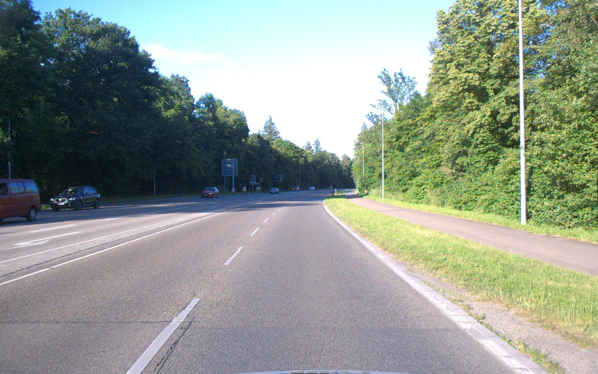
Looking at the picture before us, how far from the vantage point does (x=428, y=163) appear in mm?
39387

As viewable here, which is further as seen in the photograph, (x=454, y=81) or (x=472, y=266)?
(x=454, y=81)

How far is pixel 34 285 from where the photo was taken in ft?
25.6

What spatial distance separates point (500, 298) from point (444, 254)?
458 cm

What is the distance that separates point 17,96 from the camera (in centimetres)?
3456

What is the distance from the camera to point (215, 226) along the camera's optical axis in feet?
63.4

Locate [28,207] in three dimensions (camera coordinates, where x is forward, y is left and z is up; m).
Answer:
(23.11, 12.67, -1.01)

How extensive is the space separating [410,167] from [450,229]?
2754cm

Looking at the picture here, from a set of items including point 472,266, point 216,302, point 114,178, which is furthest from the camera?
point 114,178

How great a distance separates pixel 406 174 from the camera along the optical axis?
1815 inches

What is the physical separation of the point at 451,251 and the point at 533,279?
371cm

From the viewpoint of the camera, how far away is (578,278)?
828cm

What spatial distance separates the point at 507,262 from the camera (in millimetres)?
10163

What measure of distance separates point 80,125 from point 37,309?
1712 inches

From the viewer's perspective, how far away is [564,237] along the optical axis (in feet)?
47.7

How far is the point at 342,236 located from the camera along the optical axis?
15.8 meters

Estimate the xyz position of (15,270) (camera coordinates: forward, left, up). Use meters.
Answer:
(8.98, 5.15, -1.48)

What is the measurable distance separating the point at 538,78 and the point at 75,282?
27.5 metres

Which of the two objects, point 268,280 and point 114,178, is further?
point 114,178

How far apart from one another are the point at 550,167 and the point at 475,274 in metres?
8.13

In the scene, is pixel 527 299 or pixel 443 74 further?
pixel 443 74

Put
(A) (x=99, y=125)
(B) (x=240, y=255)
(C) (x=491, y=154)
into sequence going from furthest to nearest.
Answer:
(A) (x=99, y=125) → (C) (x=491, y=154) → (B) (x=240, y=255)

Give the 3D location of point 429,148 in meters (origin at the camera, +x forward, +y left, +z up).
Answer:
(39.80, -9.89, 2.68)
